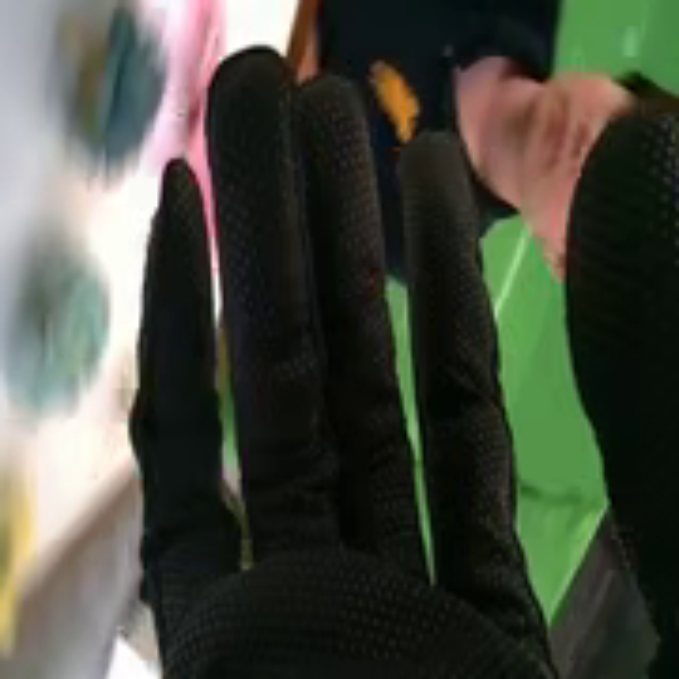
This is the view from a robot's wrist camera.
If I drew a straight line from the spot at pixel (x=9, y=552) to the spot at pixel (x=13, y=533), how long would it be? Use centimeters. Best guess: 0.5 centimeters.
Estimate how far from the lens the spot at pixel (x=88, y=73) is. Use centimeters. Somewhere near 17.8 centimeters.
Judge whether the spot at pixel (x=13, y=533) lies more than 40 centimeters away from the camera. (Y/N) N
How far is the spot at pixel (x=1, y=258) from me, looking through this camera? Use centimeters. About 16.8 centimeters.
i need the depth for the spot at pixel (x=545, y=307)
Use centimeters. It's about 132.4 centimeters away.
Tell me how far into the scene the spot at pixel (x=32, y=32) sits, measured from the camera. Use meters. 0.148 meters or so.
